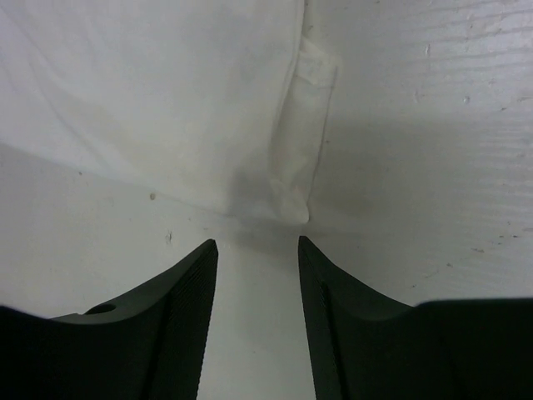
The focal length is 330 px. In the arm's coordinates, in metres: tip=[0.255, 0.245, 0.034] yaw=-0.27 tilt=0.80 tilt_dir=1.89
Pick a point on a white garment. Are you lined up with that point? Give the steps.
White garment: pixel (160, 95)
Where the gripper would land if lowered vertically: (275, 234)
Gap right in the picture ≈ -0.068 m
Gap up in the picture ≈ 0.069 m
Picture right, in the arm's axes = (cos(yaw), sin(yaw)) = (cos(-0.27), sin(-0.27)) = (0.964, -0.267)
Picture up, in the arm's axes = (-sin(yaw), cos(yaw)) = (0.267, 0.964)
Move = gap right × picture right + gap up × picture up = -0.068 × (0.964, -0.267) + 0.069 × (0.267, 0.964) = (-0.047, 0.085) m
New position = tip + move = (0.255, 0.245) + (-0.047, 0.085) = (0.208, 0.330) m
Length of the move = √((-0.047)² + 0.085²) = 0.097 m
Lined up (within 0.02 m)? 0.097 ≥ 0.02, so no
